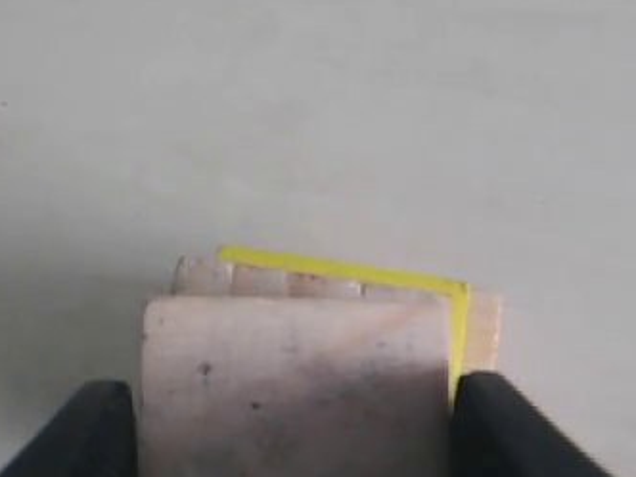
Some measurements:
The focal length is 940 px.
<question>What's the straight-line gap from fingertip to the small pale cube at (295, 453)? Report lengths in centimetres. Digits only.</question>
<answer>0.4</answer>
